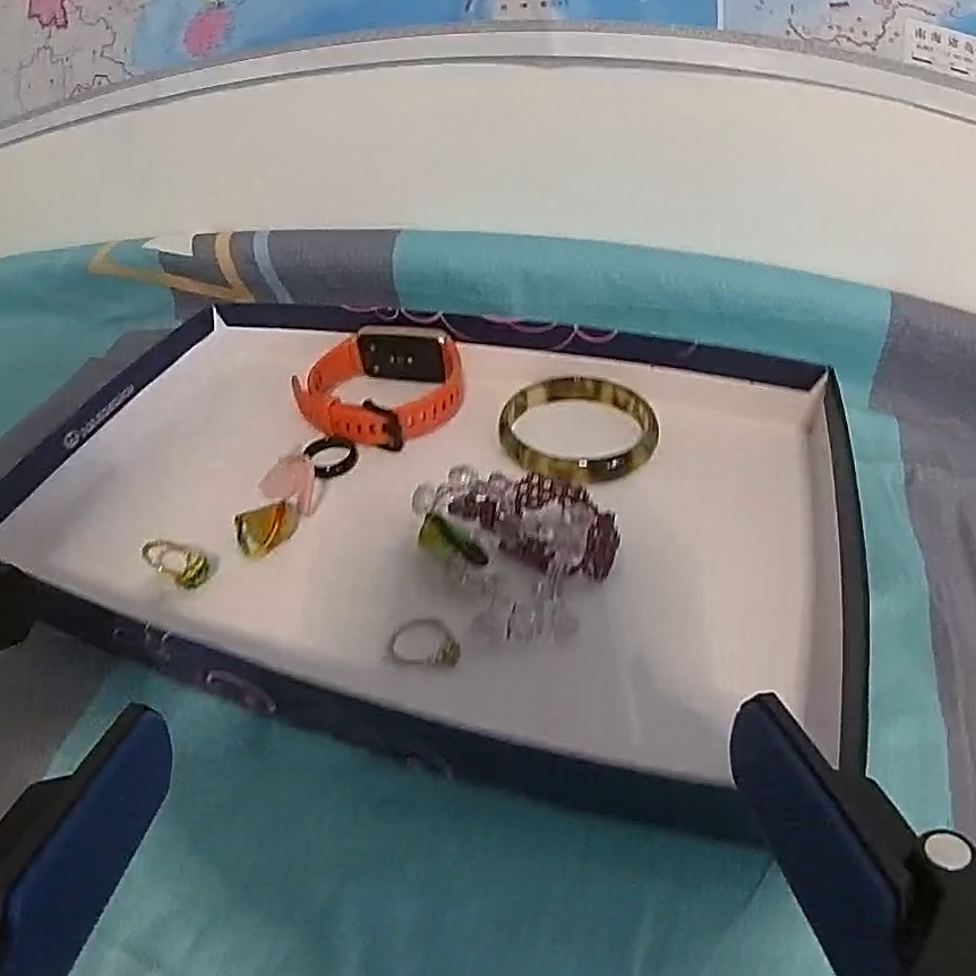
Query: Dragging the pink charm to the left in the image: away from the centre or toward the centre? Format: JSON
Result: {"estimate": "away from the centre"}
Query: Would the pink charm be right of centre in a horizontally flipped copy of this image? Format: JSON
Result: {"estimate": "yes"}
